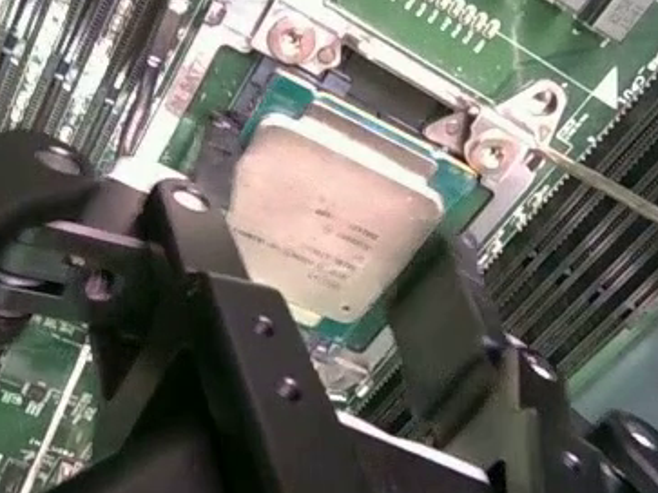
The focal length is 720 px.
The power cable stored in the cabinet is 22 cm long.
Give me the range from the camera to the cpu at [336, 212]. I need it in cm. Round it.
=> 15
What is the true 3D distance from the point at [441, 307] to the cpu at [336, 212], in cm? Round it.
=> 3
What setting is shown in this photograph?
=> The photograph shows a close view of a green circuit board with electronic components and slots.
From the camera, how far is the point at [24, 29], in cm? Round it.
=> 13
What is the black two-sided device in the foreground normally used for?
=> Gripping and moving objects
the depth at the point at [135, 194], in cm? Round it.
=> 12
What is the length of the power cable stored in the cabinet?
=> 22 cm
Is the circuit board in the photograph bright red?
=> No, the circuit board is green.
